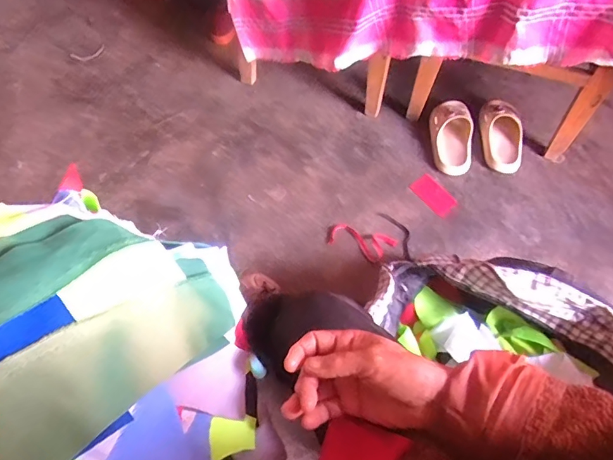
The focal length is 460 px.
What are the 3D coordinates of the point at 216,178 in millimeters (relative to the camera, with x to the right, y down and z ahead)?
(-209, -119, 1074)

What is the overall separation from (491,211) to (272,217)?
48.6 centimetres

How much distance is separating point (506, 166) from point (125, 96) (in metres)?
0.97

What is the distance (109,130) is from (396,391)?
1.02 metres

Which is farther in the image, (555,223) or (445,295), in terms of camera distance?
(555,223)

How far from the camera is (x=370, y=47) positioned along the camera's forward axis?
91.4 centimetres

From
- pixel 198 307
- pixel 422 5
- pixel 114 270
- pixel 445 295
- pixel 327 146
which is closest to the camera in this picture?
pixel 114 270

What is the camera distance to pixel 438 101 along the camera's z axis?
3.849 feet

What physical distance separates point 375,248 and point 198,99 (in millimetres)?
615

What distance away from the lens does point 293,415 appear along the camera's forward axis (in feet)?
1.25

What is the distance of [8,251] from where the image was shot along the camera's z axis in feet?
1.09

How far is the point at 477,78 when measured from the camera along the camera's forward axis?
1.25m

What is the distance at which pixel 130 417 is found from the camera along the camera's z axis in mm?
304

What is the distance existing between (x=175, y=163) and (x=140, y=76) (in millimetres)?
338

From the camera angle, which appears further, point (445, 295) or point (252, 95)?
point (252, 95)

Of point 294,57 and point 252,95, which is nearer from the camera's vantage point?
point 294,57

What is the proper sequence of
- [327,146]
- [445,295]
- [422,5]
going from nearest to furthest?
[422,5]
[445,295]
[327,146]

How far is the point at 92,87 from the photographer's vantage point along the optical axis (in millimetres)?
1229

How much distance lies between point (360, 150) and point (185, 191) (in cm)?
42.1

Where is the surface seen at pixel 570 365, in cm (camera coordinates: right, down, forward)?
(41.9, 21.5, 73.6)

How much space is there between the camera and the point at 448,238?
100.0 cm

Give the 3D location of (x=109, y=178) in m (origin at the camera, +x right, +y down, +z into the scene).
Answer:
(-0.454, -0.118, 1.072)

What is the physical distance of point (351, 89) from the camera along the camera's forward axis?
119.5 centimetres
